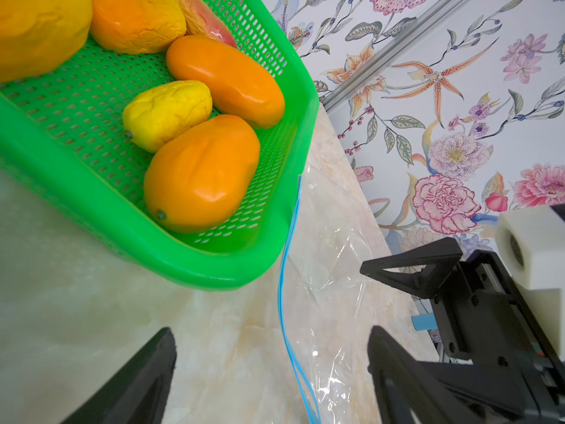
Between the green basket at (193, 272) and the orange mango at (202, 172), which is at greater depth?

The orange mango lies farther out.

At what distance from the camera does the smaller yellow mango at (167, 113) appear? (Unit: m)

Maybe 0.181 m.

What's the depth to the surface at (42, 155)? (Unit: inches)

About 3.0 in from the camera.

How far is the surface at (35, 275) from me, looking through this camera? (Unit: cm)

13.0 cm.

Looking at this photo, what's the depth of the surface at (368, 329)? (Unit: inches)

Looks like 15.5 in.

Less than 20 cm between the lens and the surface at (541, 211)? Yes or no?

Yes

